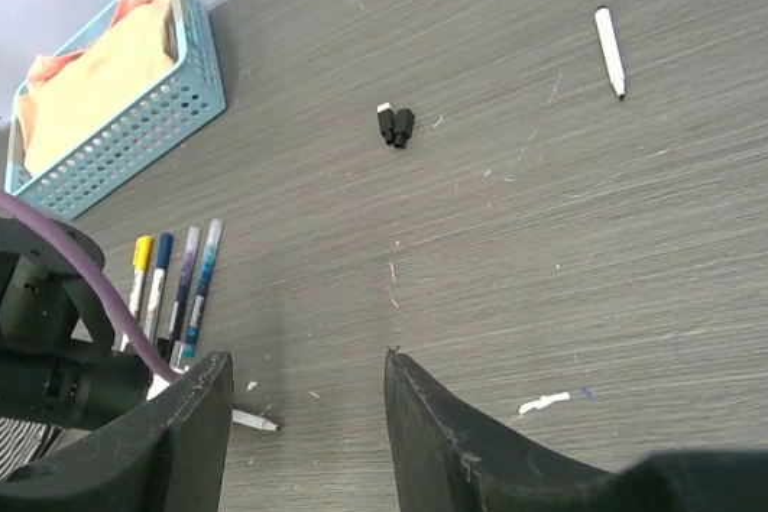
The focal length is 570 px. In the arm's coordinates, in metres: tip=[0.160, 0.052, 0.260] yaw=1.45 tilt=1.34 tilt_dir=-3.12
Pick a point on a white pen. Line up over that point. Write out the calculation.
White pen: at (603, 19)
Where the gripper would land: (525, 470)
Error right in the picture ≈ 0.106 m
Error up in the picture ≈ 0.312 m
Picture right, in the arm's axes = (cos(yaw), sin(yaw)) = (cos(1.45), sin(1.45)) = (0.121, 0.993)
Picture up, in the arm's axes = (-sin(yaw), cos(yaw)) = (-0.993, 0.121)
Move = error right × picture right + error up × picture up = 0.106 × (0.121, 0.993) + 0.312 × (-0.993, 0.121) = (-0.297, 0.143) m
Target = tip + move = (0.160, 0.052) + (-0.297, 0.143) = (-0.137, 0.195) m
Distance to move = √((-0.297)² + 0.143²) = 0.330 m
Lined up to begin with (within 0.02 m)? 0.330 ≥ 0.02, so no
